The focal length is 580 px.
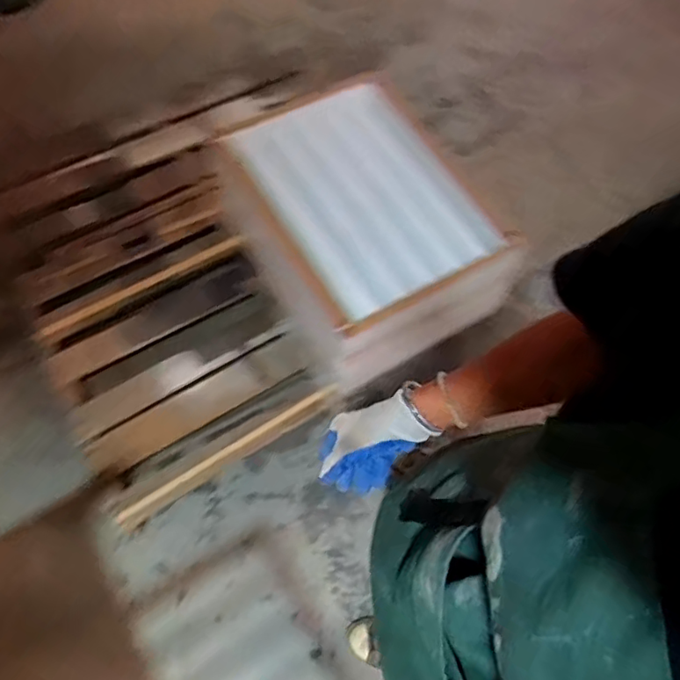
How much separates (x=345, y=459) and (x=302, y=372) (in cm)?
91.0

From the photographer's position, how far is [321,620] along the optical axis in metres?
1.354

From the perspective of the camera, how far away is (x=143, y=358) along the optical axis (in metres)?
1.611

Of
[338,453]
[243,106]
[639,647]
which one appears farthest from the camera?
[243,106]

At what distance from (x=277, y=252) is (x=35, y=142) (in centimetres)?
111.3

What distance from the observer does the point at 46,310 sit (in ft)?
5.062

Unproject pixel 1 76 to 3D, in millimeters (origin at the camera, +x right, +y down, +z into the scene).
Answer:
(-1093, -849, 1885)

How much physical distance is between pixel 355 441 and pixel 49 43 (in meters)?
1.929

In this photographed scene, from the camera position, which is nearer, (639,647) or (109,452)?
(639,647)

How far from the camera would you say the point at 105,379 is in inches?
62.21

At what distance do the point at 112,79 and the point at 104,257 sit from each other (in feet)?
2.727

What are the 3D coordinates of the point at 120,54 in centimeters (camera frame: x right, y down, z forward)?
(-75.6, -98.7, 201.5)

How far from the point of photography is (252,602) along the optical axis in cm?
135.1

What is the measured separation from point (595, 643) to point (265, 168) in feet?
4.191

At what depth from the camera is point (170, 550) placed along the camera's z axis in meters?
1.365

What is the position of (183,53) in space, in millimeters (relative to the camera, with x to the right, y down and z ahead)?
(-557, -1020, 2075)

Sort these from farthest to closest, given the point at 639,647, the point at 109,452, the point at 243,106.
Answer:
the point at 243,106, the point at 109,452, the point at 639,647

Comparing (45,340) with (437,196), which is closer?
(437,196)

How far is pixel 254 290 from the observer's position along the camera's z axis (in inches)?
62.99

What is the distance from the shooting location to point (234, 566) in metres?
1.383

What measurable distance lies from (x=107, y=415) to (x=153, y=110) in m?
1.201

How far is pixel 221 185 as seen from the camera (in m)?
1.619

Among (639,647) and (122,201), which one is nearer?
(639,647)
